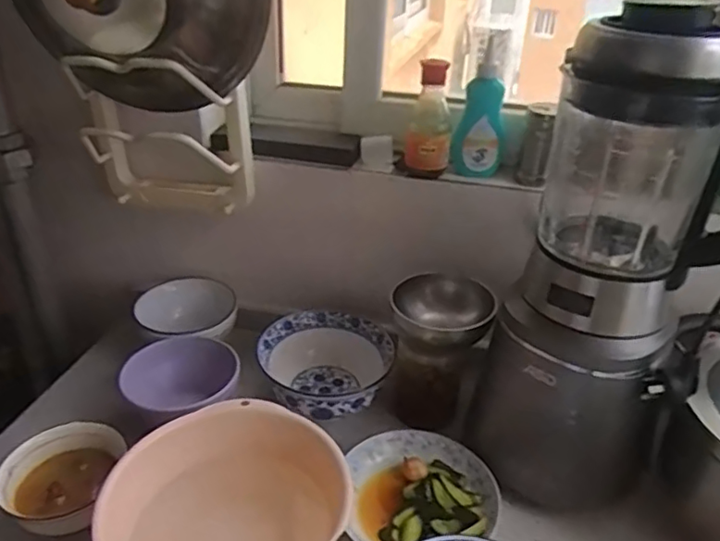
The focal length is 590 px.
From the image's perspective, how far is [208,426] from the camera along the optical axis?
621 mm

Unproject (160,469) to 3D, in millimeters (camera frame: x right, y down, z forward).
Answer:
(-200, 199, 595)

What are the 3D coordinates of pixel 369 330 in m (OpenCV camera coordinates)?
(0.013, 0.080, 0.794)

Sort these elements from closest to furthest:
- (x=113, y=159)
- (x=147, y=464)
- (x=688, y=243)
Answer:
(x=688, y=243)
(x=147, y=464)
(x=113, y=159)

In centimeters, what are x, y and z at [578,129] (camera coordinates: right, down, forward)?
(19.5, -12.6, 52.9)

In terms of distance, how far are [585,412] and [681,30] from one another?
0.352 m

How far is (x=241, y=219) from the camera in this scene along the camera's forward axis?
32.45 inches

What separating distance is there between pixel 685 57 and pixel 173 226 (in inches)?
25.76

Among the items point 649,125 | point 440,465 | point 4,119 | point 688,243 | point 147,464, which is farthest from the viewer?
point 4,119

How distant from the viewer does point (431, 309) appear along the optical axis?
720mm

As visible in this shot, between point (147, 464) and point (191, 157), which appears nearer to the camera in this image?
point (147, 464)

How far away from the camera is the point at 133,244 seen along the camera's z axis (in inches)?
34.00

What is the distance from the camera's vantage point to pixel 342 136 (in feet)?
2.538

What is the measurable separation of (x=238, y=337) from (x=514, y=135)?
476 mm

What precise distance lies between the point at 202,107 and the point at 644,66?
0.482 m

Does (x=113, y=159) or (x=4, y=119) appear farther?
(x=4, y=119)

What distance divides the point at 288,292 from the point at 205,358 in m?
0.195

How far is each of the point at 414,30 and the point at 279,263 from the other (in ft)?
6.583

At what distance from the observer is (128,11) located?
2.118ft

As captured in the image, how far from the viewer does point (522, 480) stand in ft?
2.162

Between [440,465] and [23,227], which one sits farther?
[23,227]

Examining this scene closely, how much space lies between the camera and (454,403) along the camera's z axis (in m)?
0.759

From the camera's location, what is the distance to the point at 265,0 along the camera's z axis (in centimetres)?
64.9
